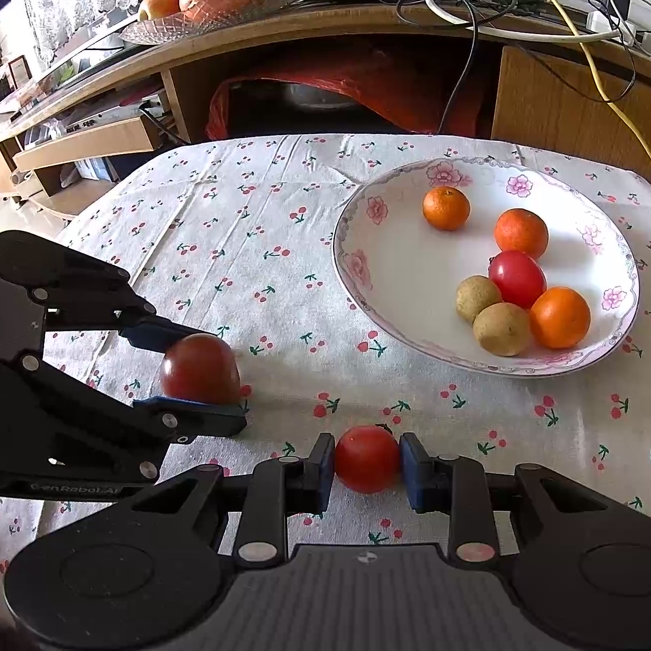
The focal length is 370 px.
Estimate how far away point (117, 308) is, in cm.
14.9
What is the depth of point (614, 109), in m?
0.217
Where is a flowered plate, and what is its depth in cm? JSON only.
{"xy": [402, 270], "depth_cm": 22.0}
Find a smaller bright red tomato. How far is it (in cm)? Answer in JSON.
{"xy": [366, 453], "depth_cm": 13.6}
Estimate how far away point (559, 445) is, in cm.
16.2
